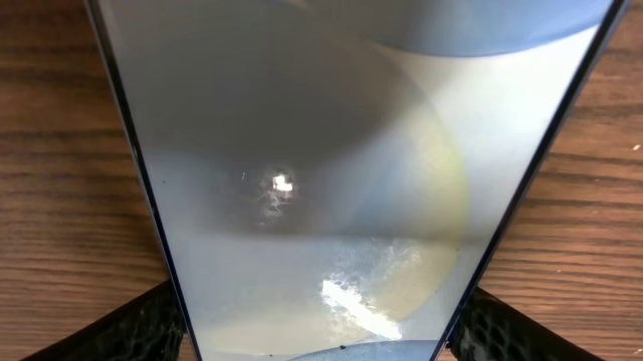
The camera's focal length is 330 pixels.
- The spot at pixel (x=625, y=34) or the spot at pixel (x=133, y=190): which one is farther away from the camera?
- the spot at pixel (x=133, y=190)
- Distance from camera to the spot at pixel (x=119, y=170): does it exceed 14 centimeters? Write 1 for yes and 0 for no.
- 0
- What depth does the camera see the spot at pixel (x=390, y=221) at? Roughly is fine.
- approximately 7 centimeters
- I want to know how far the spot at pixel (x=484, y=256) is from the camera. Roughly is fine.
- approximately 8 centimeters
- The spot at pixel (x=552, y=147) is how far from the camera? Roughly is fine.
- approximately 7 centimeters
